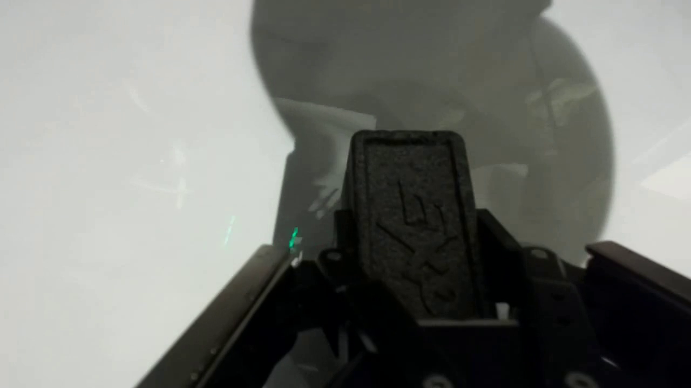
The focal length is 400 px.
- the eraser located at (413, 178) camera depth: 16 cm
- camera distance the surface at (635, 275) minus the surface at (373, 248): -3 cm
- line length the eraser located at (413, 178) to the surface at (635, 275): 8 cm
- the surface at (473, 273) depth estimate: 14 cm
